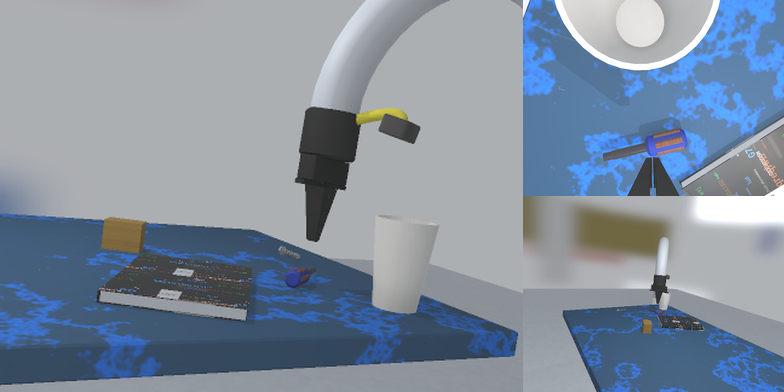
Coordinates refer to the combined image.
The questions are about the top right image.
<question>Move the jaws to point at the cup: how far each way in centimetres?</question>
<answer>1.4 to the left, then 11.3 up</answer>
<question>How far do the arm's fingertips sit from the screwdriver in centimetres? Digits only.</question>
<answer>3.8</answer>
